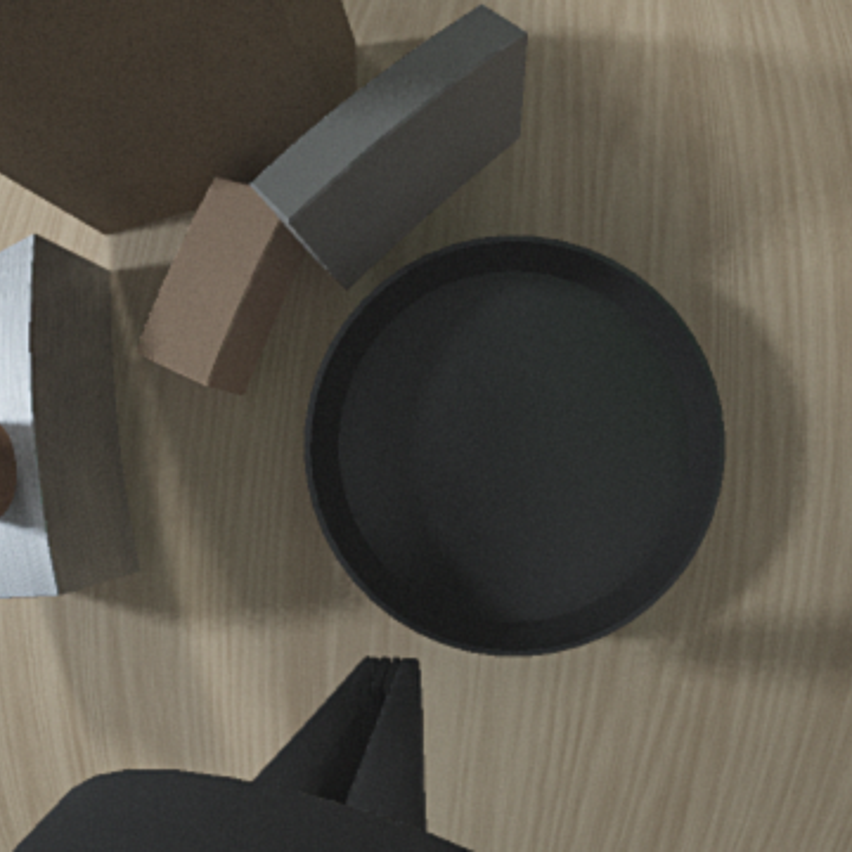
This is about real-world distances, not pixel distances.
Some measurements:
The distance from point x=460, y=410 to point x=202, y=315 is 85 millimeters.
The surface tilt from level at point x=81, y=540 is 90°.
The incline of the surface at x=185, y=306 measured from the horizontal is 0°.
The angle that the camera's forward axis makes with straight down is 8°.
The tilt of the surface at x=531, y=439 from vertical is 90°.
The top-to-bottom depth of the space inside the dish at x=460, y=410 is 15 millimeters.
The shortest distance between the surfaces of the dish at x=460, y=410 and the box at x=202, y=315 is 29 millimeters.
